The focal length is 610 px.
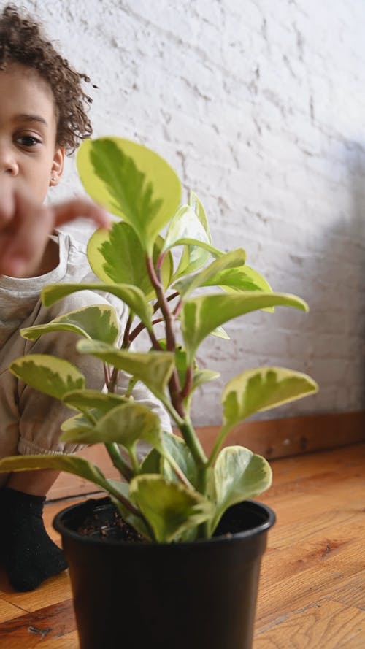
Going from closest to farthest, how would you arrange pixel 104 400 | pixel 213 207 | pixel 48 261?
pixel 104 400
pixel 48 261
pixel 213 207

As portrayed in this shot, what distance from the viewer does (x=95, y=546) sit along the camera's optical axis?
0.48m

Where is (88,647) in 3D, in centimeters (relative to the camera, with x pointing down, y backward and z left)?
(28, -53, 8)

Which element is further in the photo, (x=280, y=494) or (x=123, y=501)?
(x=280, y=494)

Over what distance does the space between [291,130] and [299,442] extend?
1.00 meters

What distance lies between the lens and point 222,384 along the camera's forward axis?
168 centimetres

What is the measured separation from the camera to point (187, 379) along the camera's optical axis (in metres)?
0.51

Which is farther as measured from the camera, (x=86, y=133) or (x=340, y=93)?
(x=340, y=93)

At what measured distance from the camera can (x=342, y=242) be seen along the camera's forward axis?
220cm

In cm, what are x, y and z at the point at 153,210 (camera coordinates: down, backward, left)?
(-9, -50, 2)

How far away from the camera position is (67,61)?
44.6 inches

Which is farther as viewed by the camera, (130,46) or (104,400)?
(130,46)

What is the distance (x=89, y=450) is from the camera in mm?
1318

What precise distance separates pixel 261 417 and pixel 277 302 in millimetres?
1371

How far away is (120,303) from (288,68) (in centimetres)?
130

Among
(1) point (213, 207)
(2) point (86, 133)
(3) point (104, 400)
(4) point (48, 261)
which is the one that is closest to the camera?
(3) point (104, 400)

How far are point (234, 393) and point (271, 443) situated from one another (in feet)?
4.52

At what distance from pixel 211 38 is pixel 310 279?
81 centimetres

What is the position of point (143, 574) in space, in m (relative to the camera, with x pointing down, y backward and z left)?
(0.20, -0.48, 0.03)

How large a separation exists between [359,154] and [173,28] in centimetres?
105

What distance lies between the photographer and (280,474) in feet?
5.24

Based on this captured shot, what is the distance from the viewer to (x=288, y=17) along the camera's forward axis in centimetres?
196

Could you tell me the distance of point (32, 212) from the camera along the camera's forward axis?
20.4 inches
